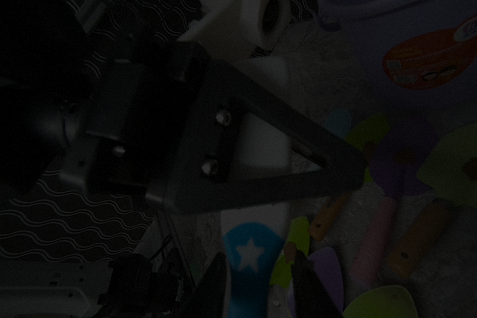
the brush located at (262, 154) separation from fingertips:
52 millimeters.
